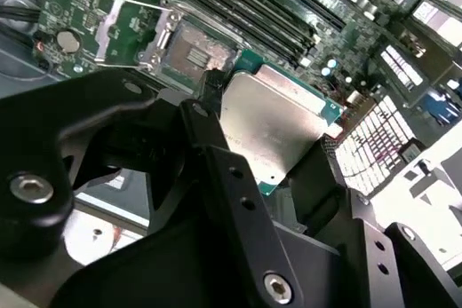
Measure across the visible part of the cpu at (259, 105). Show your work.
Real span ≈ 4.5 cm
Edges: (231, 79), (306, 151)
Span in pixels = √((306 - 231)² + (151 - 79)²) = 104 px
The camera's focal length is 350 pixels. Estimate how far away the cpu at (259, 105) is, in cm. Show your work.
Depth = focal length × real span / span in pixels = 350 × 4.5 / 104 = 15.1 cm
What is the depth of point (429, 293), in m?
0.110
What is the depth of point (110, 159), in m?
0.112
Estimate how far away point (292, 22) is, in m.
0.319
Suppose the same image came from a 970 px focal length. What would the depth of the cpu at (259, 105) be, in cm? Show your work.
Depth = focal length × real span / span in pixels = 970 × 4.5 / 104 = 42.0 cm
